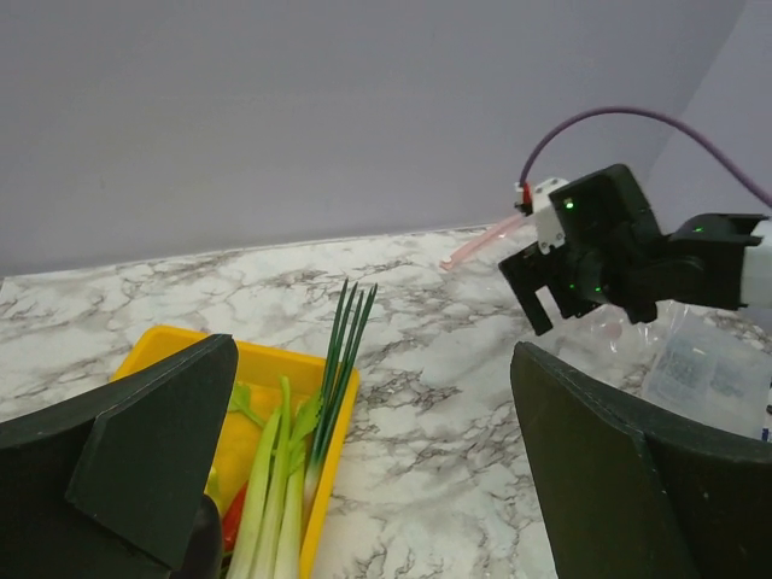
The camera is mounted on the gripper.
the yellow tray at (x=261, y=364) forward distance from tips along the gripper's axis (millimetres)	205
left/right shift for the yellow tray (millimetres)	left by 140
